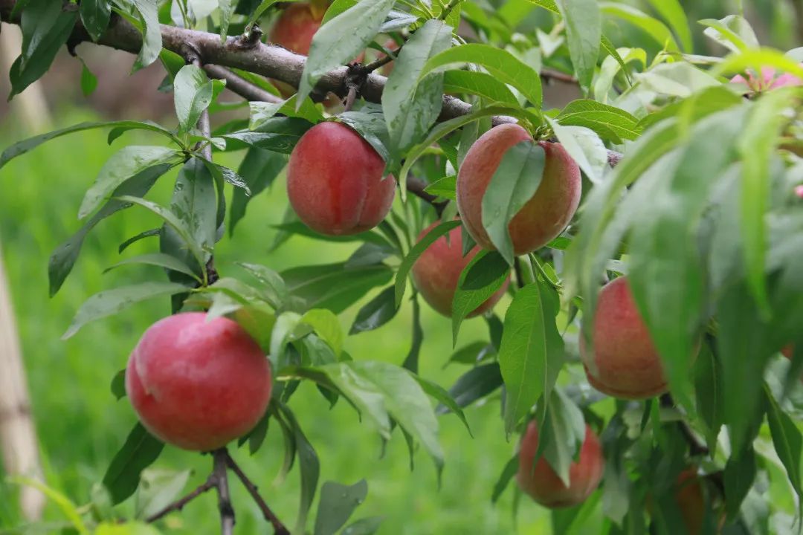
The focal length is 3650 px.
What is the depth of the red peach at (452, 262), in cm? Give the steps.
Edge pixels: (418, 235), (492, 308)
Physical size ≈ 5.7 cm
Size in pixels = √((492 - 418)² + (308 - 235)²) = 104 px
Depth = focal length × physical size / size in pixels = 3650 × 5.7 / 104 = 200.0 cm
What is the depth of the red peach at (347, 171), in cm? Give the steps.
Edge pixels: (340, 122), (340, 236)
Physical size ≈ 5.8 cm
Size in pixels = 236 - 122 = 114 px
Depth = focal length × physical size / size in pixels = 3650 × 5.8 / 114 = 185.7 cm
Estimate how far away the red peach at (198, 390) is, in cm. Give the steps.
Edge pixels: (125, 382), (271, 382)
Physical size ≈ 7.1 cm
Size in pixels = 271 - 125 = 146 px
Depth = focal length × physical size / size in pixels = 3650 × 7.1 / 146 = 177.5 cm
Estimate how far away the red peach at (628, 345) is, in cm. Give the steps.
Edge pixels: (604, 285), (650, 398)
Physical size ≈ 6.0 cm
Size in pixels = √((650 - 604)² + (398 - 285)²) = 122 px
Depth = focal length × physical size / size in pixels = 3650 × 6.0 / 122 = 179.5 cm
